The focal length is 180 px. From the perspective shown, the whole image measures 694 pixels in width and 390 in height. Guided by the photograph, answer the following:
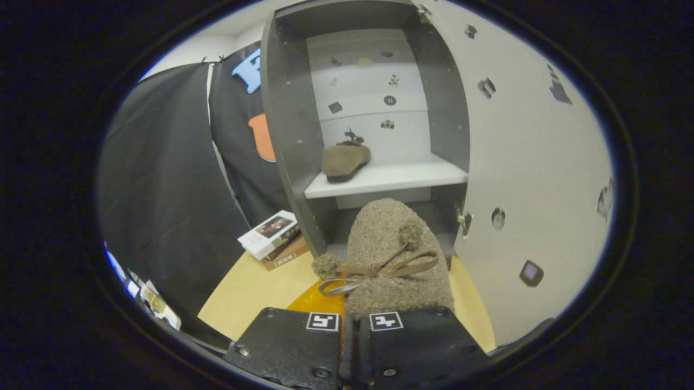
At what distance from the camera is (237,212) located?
88.8 cm

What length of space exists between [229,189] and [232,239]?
342mm

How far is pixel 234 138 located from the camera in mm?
735

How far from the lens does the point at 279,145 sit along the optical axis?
28.6 centimetres

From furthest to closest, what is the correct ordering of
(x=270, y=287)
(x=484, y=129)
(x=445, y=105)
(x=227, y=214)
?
(x=227, y=214) > (x=270, y=287) > (x=445, y=105) > (x=484, y=129)

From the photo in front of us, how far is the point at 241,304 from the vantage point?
0.386 m

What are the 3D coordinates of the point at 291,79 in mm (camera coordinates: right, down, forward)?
(-150, -333, 312)

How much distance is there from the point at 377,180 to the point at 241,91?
3.133ft

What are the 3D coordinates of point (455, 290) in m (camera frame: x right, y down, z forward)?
(0.296, 0.305, 0.360)

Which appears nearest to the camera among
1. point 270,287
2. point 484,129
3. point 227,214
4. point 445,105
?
point 484,129

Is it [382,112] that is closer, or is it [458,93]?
[458,93]

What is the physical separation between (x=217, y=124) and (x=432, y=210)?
3.909ft

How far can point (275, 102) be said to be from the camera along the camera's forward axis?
26.3 centimetres

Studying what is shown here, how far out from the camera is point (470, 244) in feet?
0.994

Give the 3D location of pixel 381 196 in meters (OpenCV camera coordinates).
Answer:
(0.114, -0.003, 0.661)

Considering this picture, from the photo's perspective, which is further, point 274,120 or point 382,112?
point 382,112

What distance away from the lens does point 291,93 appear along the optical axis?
323 mm

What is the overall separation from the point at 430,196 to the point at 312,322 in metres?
0.669

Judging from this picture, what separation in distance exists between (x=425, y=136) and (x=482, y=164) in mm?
303

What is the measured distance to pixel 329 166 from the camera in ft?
1.236

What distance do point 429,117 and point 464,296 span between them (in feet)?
2.059

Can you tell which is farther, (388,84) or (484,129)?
(388,84)

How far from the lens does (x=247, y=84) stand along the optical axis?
2.015 feet
